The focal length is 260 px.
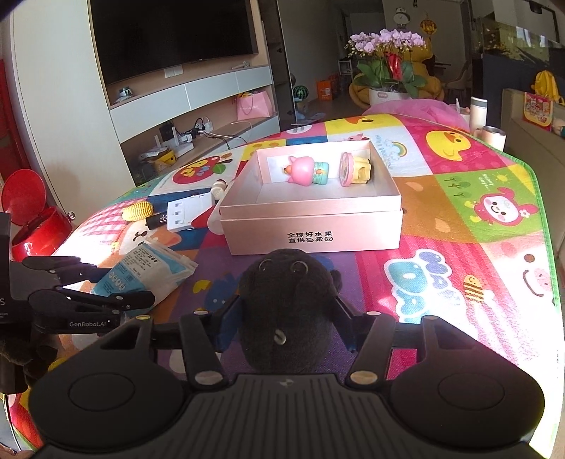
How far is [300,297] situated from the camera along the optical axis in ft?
0.394

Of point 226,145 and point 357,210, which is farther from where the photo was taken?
point 226,145

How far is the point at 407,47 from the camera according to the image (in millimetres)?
904

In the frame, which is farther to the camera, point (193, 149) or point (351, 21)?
point (351, 21)

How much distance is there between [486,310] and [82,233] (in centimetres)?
72.1

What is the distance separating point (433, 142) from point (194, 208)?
52.6 centimetres

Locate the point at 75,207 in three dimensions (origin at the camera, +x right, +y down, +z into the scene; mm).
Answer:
(-1016, -146, 958)

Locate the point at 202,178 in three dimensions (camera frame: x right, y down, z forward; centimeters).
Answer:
(-18.4, -13.0, 54.3)

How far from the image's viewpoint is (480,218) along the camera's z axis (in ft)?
1.142

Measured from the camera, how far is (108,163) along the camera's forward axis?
1086 mm

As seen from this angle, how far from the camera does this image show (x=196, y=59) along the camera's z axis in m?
1.527

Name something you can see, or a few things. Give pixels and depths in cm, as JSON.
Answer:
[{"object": "pink box", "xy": [311, 226], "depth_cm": 28.1}, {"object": "black plush", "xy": [288, 311], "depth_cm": 11.9}]

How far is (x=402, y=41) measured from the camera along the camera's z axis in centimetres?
89.0

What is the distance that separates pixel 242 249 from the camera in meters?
0.315

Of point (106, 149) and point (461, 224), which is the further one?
point (106, 149)

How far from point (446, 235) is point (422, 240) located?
5.4cm

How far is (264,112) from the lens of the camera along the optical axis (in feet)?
7.526

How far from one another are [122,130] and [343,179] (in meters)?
1.289
